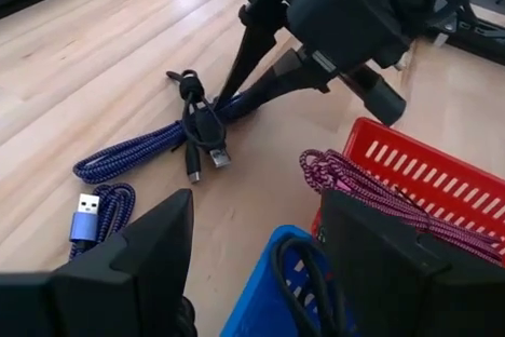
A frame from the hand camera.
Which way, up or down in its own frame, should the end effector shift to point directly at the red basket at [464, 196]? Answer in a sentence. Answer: Shift down.
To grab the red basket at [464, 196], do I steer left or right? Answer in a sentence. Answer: I'd say right.
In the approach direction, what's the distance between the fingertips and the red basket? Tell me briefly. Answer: 115 millimeters forward.
